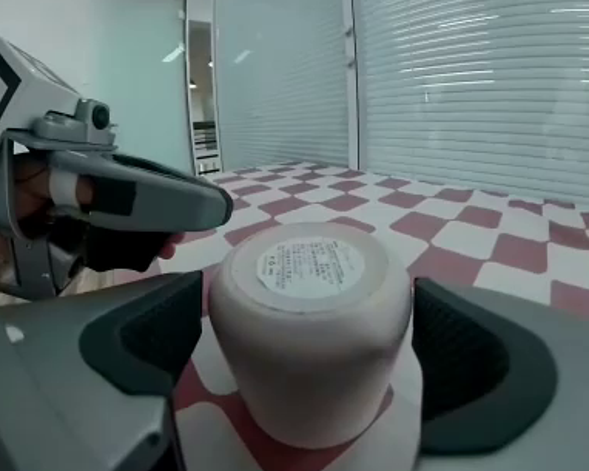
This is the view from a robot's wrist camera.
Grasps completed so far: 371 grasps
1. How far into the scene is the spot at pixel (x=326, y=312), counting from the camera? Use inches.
3.0 inches
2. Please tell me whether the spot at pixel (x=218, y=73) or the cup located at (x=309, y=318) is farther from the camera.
the spot at pixel (x=218, y=73)
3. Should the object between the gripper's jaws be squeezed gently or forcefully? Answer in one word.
Gently
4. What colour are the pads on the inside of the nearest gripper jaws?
Black or very dark
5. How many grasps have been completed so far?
371 grasps
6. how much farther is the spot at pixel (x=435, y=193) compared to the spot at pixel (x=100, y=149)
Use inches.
10.4 inches
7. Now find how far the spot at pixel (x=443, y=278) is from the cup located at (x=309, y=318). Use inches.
7.3 inches
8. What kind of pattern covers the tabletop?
It has a checkered pattern of alternating squares.
